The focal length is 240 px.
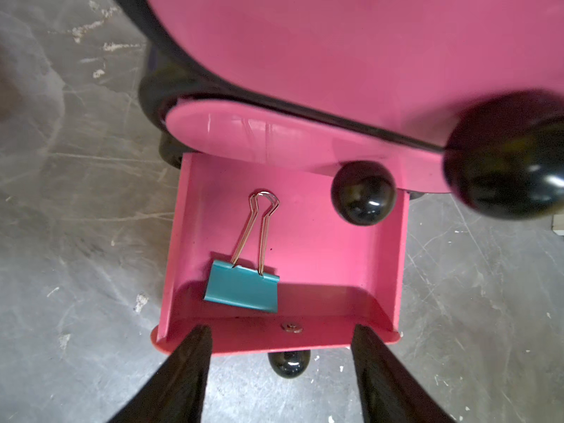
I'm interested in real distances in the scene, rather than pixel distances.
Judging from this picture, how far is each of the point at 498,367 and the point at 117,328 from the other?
0.406 m

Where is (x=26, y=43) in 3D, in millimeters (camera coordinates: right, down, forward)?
(-163, -101, 144)

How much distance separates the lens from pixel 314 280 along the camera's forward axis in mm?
199

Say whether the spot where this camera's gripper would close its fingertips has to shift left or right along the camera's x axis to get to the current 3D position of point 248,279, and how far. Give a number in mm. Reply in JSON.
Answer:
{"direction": "left", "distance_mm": 23}

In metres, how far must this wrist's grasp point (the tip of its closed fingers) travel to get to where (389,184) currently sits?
0.078

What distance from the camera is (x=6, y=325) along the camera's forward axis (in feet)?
0.439

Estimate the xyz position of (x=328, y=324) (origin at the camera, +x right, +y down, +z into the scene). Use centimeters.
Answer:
(3.5, 8.1, 18.4)

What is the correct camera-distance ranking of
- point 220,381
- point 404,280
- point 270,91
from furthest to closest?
point 404,280, point 220,381, point 270,91

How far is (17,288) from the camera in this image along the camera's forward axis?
5.37 inches

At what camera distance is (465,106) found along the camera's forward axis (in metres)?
0.064

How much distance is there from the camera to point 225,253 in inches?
6.76

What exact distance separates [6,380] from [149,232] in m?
0.103

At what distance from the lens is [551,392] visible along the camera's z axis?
32.9cm

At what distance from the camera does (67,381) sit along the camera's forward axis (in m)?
0.142

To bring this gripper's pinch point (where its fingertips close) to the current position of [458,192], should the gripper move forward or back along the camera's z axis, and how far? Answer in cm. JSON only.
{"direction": "back", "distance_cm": 2.7}

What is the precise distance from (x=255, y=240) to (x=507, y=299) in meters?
0.344

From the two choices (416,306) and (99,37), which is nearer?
(99,37)

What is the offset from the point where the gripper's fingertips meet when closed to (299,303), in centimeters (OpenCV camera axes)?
(1.6, 2.1, 9.6)

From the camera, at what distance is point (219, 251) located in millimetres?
170

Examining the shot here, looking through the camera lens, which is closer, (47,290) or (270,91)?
(270,91)

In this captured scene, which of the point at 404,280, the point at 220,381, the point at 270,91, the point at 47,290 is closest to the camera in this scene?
the point at 270,91

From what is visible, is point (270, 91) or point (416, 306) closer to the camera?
point (270, 91)

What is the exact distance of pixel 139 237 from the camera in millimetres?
161

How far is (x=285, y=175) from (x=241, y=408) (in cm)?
16.9

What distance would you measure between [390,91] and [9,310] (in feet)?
0.710

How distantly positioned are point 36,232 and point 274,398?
0.645ft

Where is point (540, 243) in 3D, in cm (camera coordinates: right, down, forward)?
(37.0, 4.2, 34.6)
